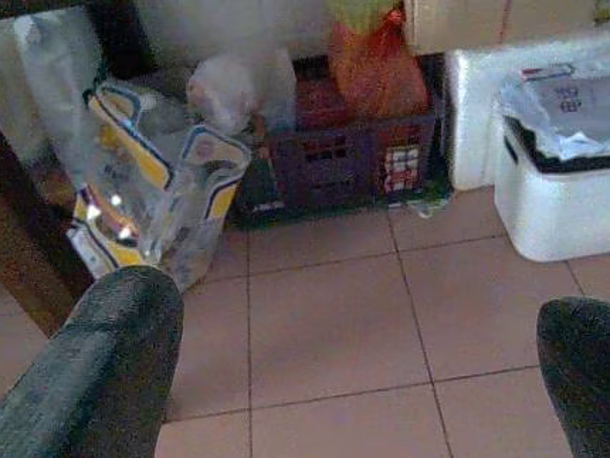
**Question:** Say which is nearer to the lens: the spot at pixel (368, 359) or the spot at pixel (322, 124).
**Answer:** the spot at pixel (368, 359)

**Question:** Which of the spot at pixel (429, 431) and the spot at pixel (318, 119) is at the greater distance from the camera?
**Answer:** the spot at pixel (318, 119)

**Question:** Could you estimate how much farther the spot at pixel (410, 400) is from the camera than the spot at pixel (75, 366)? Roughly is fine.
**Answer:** 76 centimeters

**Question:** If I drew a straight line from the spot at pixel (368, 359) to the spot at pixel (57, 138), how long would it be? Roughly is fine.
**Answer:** 64 centimeters

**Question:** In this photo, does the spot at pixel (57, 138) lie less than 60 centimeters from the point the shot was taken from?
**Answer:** nope

